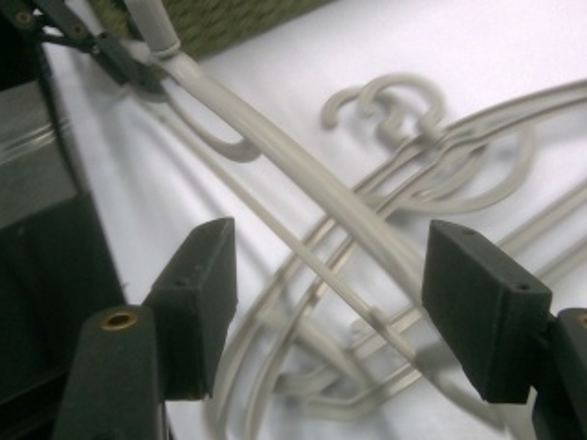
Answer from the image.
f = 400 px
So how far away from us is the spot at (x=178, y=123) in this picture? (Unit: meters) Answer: Its depth is about 0.348 m.
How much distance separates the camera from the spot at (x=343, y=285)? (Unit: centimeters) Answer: 25.6 cm.
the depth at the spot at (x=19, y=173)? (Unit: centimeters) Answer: It's 118.8 cm away.
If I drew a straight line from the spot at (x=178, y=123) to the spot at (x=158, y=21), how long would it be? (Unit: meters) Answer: Around 0.154 m, point to point.
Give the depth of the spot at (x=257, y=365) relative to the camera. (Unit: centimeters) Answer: I'd estimate 23.7 cm.
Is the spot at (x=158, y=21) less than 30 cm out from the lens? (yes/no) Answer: Yes.
